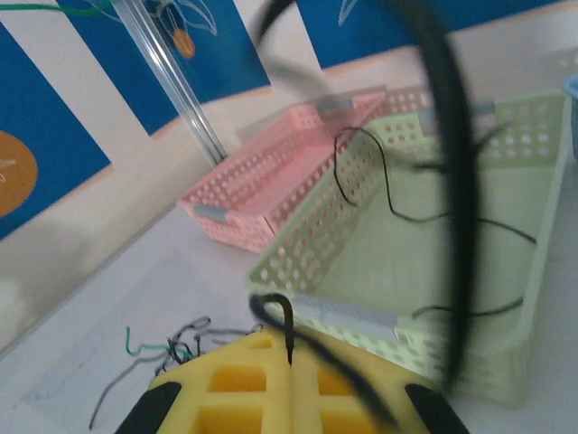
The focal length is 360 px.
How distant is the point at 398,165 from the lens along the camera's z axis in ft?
1.545

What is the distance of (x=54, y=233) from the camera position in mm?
682

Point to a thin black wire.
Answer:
[456, 226]

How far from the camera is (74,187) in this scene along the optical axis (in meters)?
0.703

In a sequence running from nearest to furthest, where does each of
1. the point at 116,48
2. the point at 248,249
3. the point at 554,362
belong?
the point at 554,362, the point at 248,249, the point at 116,48

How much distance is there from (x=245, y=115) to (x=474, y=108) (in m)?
0.524

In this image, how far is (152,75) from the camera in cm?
80.6

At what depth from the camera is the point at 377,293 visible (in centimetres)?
33.5

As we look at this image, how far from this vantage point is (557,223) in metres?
0.313

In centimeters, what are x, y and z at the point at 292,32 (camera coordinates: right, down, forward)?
(0.8, -31.0, 59.2)

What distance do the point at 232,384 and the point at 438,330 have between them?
154mm

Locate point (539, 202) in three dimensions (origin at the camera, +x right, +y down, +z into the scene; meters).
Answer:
(0.240, -0.013, 0.335)

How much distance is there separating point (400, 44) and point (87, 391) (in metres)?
0.605

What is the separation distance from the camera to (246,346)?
7.9 centimetres

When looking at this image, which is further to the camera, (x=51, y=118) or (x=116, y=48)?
(x=116, y=48)

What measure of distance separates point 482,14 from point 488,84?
0.089 meters

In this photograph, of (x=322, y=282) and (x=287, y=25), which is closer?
(x=322, y=282)

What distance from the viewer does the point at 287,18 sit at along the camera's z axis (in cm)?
58.0
